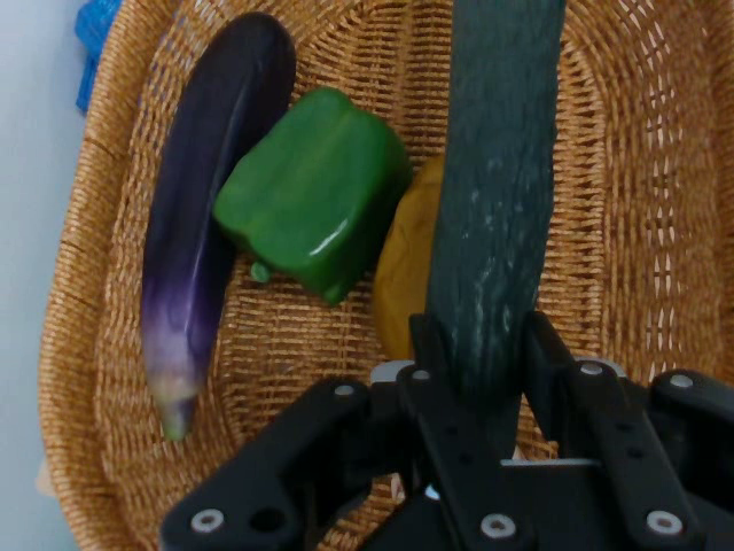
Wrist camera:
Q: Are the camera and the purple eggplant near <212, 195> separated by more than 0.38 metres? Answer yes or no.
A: no
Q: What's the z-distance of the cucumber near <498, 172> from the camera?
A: 0.183 metres
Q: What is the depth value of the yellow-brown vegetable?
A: 0.260 metres
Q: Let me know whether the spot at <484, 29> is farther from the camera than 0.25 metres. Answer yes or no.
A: no
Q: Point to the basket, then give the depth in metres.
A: <643, 230>, 0.289 metres
